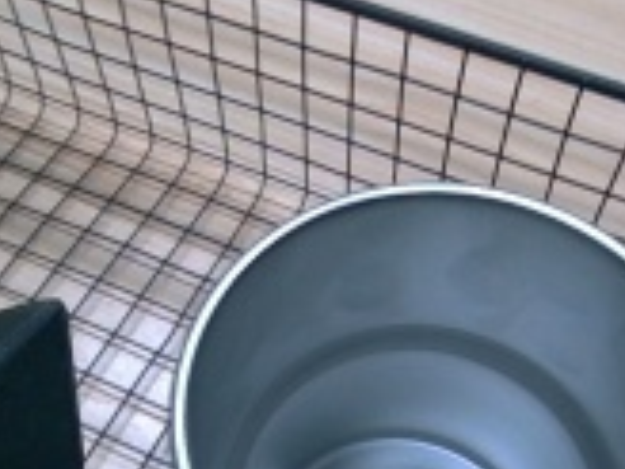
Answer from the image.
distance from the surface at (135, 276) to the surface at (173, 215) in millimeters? approx. 24 mm
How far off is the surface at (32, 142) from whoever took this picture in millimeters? approx. 263 mm
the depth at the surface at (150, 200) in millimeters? approx. 247 mm
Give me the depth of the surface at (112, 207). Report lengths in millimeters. approx. 246 mm
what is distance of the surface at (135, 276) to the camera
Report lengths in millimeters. approx. 230 mm
